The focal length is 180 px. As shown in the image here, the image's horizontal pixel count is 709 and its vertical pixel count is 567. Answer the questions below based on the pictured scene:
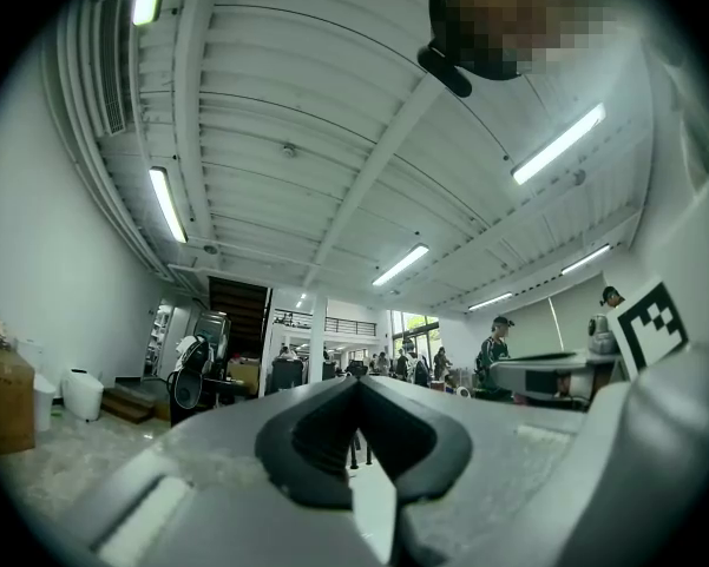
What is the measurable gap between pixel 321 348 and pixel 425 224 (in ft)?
8.62

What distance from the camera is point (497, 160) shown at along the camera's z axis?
1.24 metres

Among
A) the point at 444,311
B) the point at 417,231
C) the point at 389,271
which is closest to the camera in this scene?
the point at 417,231

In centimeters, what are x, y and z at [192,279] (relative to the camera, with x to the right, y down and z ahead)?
(-340.5, -8.8, 297.6)

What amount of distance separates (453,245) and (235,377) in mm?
3874

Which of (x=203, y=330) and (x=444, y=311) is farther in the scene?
(x=444, y=311)

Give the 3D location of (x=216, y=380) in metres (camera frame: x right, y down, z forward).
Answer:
(-1.888, 1.320, 1.876)

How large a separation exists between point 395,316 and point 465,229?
13.718ft

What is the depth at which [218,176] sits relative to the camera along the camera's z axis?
1417mm

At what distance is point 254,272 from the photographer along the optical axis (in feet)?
9.82

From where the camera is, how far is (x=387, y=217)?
204.4 centimetres

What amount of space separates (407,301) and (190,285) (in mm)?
5150

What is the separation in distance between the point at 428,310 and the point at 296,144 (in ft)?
15.28

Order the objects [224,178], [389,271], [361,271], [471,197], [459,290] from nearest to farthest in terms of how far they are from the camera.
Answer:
[224,178], [471,197], [389,271], [361,271], [459,290]

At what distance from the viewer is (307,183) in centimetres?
162.6

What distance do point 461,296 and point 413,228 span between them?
294.8cm

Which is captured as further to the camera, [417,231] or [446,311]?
[446,311]

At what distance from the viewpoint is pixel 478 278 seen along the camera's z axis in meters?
3.33

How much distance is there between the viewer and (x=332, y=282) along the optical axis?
359.8 cm

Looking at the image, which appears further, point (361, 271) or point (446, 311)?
point (446, 311)

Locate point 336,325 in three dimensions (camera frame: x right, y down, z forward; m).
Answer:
(-0.545, 1.314, 5.360)

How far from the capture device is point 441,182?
61.83 inches

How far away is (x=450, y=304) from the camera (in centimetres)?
439.0
